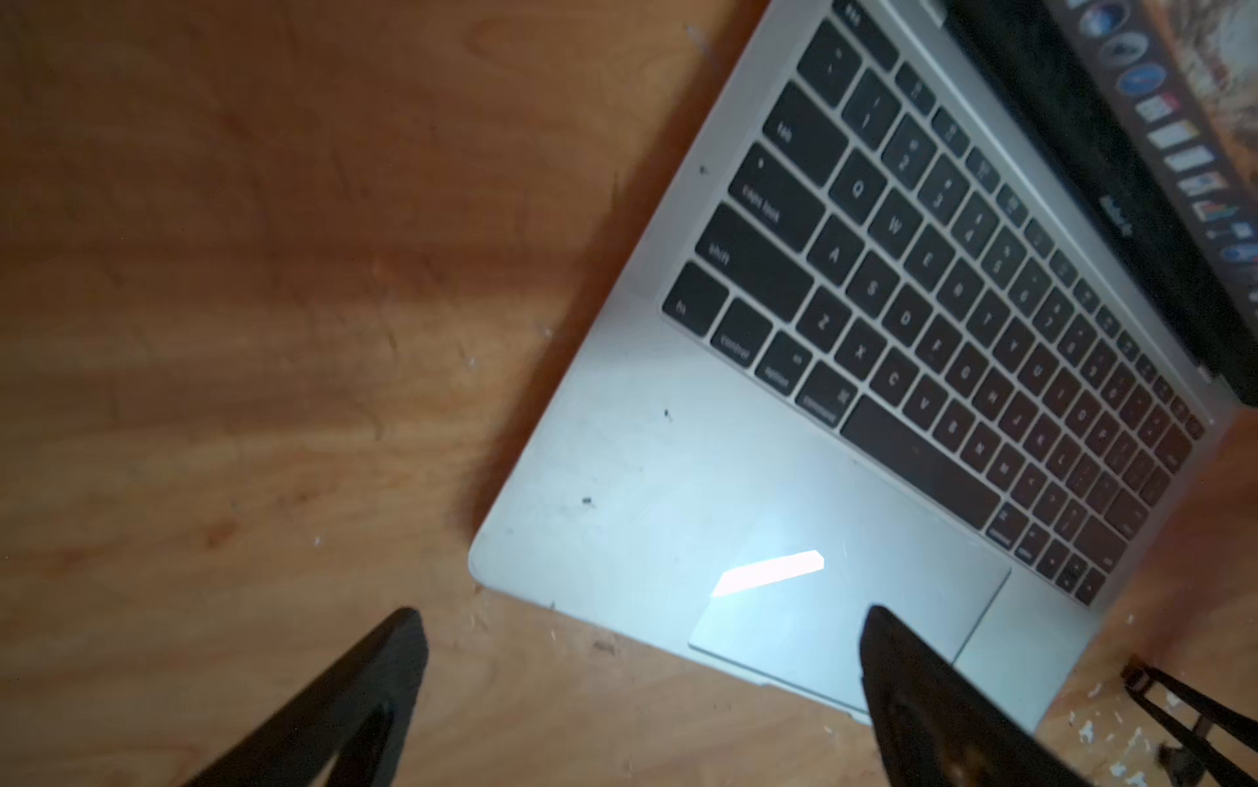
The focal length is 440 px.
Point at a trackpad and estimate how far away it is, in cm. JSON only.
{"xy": [845, 547], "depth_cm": 17.3}
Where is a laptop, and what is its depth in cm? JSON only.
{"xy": [911, 381], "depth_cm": 16.3}
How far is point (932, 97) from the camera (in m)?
0.141
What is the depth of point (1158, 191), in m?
0.155
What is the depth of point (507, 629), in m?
0.147
